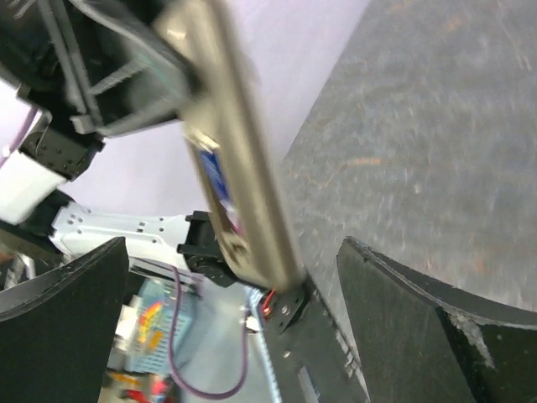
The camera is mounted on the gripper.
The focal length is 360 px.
I need to move sideways to line up with the blue battery at (216, 178), and the move is 7 mm to the left.
The left/right displacement of the tan shell at (240, 168) relative to the tool tip is 3 mm to the right.
Along the gripper's pointing direction, the tan shell at (240, 168) lies ahead of the fingertips by 25 mm.
